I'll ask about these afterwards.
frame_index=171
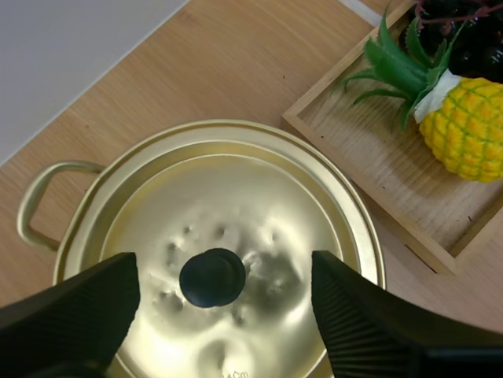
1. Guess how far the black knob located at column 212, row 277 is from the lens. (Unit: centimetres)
The z-distance from the camera to the black knob located at column 212, row 277 is 12.9 centimeters.
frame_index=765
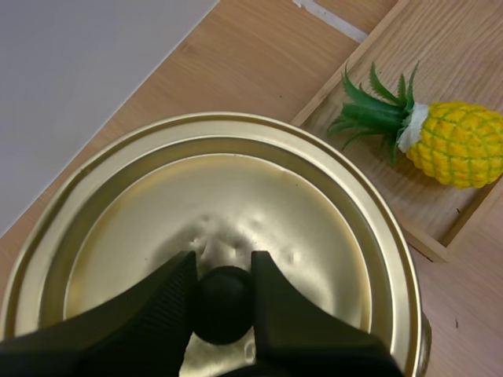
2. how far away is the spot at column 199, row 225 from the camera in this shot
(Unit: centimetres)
Relative to the camera, the spot at column 199, row 225 sits at a depth of 14.4 centimeters.
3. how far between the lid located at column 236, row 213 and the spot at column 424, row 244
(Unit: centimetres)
The direct distance between the lid located at column 236, row 213 and the spot at column 424, row 244 works out to 16.1 centimeters.
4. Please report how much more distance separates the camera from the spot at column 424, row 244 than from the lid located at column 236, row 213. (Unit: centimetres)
The distance from the camera to the spot at column 424, row 244 minus the distance to the lid located at column 236, row 213 comes out to 8.3 centimeters.
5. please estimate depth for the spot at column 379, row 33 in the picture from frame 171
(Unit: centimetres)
The camera depth at the spot at column 379, row 33 in the picture from frame 171 is 20.0 centimeters.
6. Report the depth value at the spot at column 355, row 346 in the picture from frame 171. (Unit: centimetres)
The z-distance from the camera to the spot at column 355, row 346 in the picture from frame 171 is 7.5 centimeters.
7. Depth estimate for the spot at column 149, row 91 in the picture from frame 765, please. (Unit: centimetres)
The camera is separated from the spot at column 149, row 91 in the picture from frame 765 by 29.9 centimeters.
